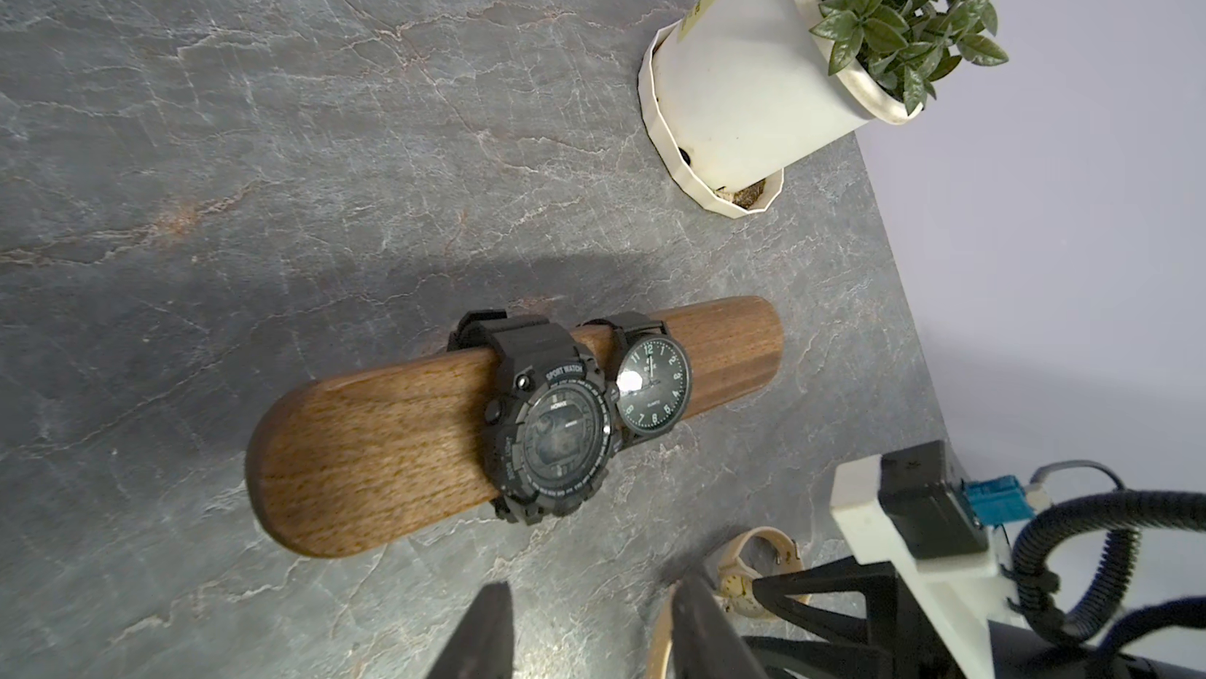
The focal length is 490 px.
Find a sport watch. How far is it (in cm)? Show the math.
Pixel: (550, 445)
Opposite edges: (484, 423), (613, 385)
Span in pixels = sqrt((613 - 484)**2 + (423 - 385)**2) = 134 px
Real span ~ 4.8 cm
Depth = focal length * real span / span in pixels = 490 * 4.8 / 134 = 17.6 cm
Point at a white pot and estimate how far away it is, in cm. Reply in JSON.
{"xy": [745, 103], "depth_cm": 33.4}
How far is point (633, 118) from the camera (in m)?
0.383
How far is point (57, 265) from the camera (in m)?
0.179
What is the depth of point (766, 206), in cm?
42.7
